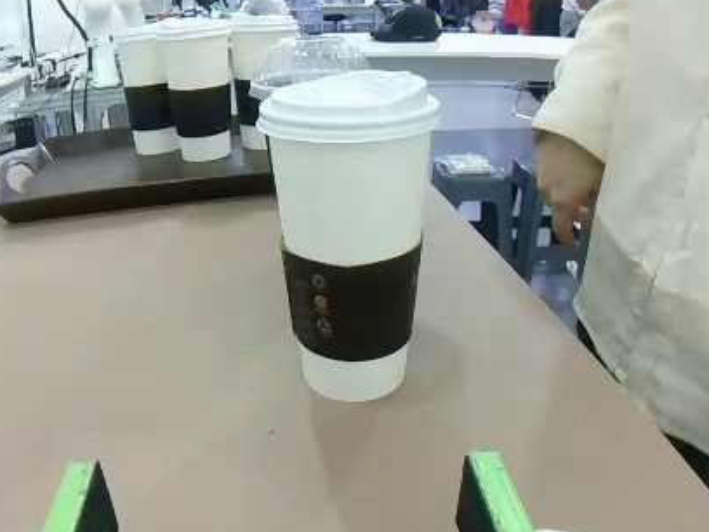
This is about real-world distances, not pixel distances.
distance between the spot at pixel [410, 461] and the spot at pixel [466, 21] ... 22.4 ft
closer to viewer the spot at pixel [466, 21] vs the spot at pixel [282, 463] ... the spot at pixel [282, 463]
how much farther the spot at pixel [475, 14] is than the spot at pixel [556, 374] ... 20.3 ft
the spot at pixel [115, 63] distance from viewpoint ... 7.5 ft
